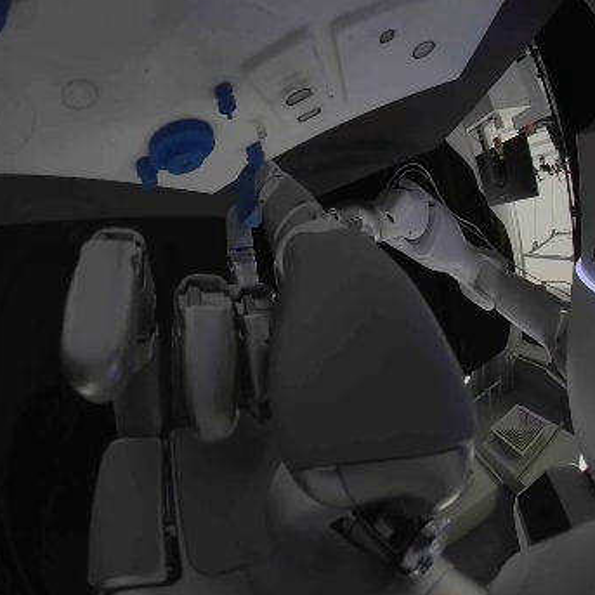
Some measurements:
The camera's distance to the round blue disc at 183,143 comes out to 16.4 cm.
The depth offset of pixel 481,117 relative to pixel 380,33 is 103.4 cm.
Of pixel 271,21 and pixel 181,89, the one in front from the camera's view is pixel 271,21.
